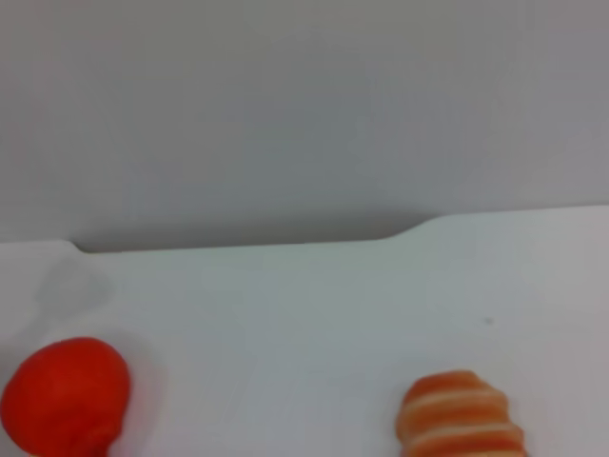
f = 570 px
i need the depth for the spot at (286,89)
39.6 centimeters.
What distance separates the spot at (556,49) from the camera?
33.4 centimeters.
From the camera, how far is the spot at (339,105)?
39.6 centimeters.
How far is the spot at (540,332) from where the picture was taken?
35.9 centimeters.
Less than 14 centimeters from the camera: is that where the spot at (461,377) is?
No.
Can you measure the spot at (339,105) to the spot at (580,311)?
20.5 centimeters.
